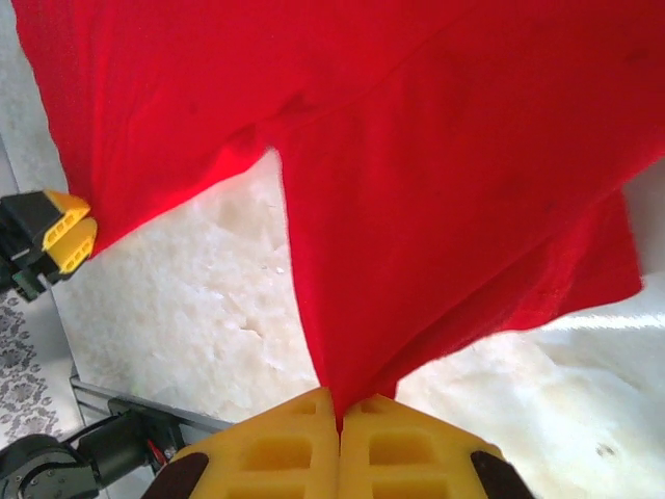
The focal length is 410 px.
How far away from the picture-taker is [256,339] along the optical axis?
0.29m

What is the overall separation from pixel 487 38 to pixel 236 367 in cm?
27.5

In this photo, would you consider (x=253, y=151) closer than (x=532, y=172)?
No

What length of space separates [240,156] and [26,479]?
1.272ft

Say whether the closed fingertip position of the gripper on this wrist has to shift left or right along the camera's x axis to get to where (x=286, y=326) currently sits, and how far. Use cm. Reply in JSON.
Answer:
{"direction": "left", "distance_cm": 3.1}

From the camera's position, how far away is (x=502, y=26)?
139 millimetres

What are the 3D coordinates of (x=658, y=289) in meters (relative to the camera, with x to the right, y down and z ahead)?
(0.105, 0.012, 0.131)

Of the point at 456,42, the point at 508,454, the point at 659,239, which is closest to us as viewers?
the point at 659,239

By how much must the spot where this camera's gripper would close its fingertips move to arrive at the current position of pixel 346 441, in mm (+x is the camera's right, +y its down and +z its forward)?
(2, -4, -26)

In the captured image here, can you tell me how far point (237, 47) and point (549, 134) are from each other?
173 millimetres

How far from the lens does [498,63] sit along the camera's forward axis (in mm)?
142

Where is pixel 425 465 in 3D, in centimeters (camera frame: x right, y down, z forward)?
(1.4, 3.2, 6.1)

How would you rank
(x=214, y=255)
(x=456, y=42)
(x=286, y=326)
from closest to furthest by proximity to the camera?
(x=456, y=42)
(x=286, y=326)
(x=214, y=255)

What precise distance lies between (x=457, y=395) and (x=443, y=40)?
15.3 cm

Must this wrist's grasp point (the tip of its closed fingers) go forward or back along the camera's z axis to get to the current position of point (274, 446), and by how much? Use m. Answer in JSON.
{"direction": "back", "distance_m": 0.022}

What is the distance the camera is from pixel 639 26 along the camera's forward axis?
11.7 cm

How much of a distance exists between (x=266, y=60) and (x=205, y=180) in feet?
0.32

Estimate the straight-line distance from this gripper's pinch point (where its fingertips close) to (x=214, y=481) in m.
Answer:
0.04

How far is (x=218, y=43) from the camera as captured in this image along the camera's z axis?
0.24 m

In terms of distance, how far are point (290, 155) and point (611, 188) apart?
14.3cm

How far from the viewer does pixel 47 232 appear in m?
0.37

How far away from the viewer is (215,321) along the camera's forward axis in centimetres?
32.4

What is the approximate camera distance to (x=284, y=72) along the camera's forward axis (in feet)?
0.69

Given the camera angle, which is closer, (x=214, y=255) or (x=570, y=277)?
(x=570, y=277)

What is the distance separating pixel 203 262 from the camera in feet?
1.04

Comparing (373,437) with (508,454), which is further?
(508,454)

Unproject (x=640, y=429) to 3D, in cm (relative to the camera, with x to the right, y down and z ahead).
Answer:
(10.9, 6.3, 14.4)
